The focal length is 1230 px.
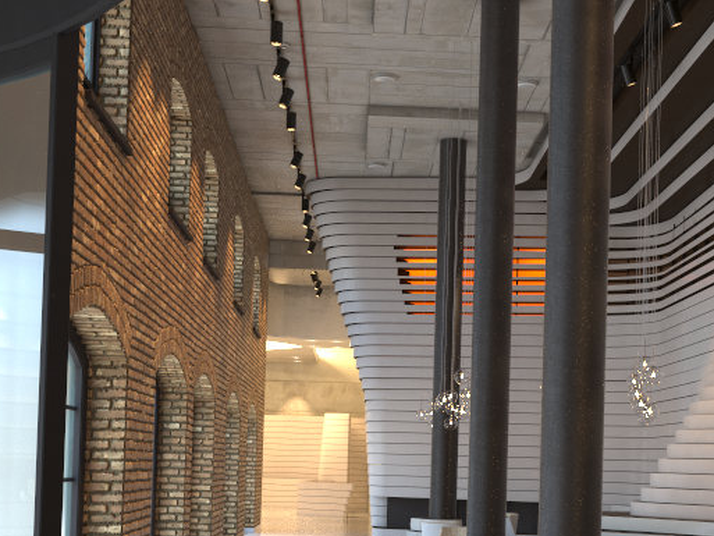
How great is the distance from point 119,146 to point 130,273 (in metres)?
1.08

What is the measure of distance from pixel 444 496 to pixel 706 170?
5555mm

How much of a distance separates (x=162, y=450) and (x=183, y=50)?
4.32 metres

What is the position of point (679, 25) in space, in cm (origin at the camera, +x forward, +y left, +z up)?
(1268, -326, 242)

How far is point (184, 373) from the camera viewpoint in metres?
13.6

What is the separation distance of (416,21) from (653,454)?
866 cm

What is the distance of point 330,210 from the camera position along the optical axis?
20616 mm

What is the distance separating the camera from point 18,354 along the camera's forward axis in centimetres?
304

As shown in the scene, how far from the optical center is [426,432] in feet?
65.9

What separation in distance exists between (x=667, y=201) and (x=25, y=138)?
15871 mm

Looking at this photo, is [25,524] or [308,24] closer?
[25,524]

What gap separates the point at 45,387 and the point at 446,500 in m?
14.2

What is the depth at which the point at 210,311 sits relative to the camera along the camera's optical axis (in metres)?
16.0

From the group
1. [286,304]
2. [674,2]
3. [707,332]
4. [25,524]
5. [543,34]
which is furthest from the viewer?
[286,304]

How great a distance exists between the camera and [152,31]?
1122 cm

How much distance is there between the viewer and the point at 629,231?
65.2ft

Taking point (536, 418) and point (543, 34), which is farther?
point (536, 418)

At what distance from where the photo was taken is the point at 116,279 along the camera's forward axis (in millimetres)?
9604

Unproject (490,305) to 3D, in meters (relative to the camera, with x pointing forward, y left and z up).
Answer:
(11.64, -1.27, -0.36)

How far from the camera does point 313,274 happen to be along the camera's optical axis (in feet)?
98.5

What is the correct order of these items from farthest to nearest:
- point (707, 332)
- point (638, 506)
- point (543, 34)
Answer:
point (707, 332) > point (638, 506) > point (543, 34)

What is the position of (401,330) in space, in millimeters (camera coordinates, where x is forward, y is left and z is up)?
(20272, -735, -1036)

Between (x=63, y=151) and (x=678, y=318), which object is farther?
(x=678, y=318)
